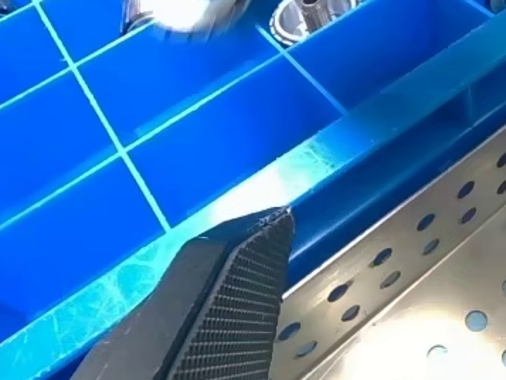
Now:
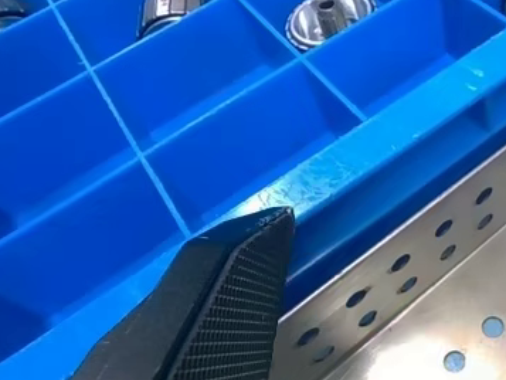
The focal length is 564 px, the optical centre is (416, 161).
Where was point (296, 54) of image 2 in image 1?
[279, 49]
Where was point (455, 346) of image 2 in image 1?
[438, 340]
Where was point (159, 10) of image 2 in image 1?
[143, 6]
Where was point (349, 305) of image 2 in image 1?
[331, 299]
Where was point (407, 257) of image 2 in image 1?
[389, 251]
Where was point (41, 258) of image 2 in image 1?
[22, 255]
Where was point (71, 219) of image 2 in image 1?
[52, 215]
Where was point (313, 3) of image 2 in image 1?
out of view
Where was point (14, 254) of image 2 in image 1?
out of view
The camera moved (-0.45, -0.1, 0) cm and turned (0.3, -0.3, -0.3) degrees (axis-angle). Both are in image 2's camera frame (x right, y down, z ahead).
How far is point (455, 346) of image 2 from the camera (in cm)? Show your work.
In image 1: (438, 340)
Lens distortion: small
Corrected for the turn = (438, 340) rotated by (-0.3, 0.3, 0.3) degrees = (440, 343)
Shift in x = 440 - 455 = -15 px
Pixels from centre = 440 - 416 = 24 px
Depth = (focal length * move right - pixels from centre * move ahead) / shift = (564 * (-0.45) - 24 * 0) / (-15) = (-253.8 - 0) / (-15) = -253.8 / (-15) = 16.9 cm
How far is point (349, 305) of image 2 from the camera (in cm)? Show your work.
In image 1: (331, 299)
Lens distortion: small
Corrected for the turn = (331, 299) rotated by (-0.3, 0.3, 0.3) degrees = (333, 302)
Shift in x = 333 - 349 = -16 px
Pixels from centre = 333 - 416 = -83 px
Depth = (focal length * move right - pixels from centre * move ahead) / shift = (564 * (-0.45) - (-83) * 0) / (-16) = (-253.8 - 0) / (-16) = -253.8 / (-16) = 15.9 cm
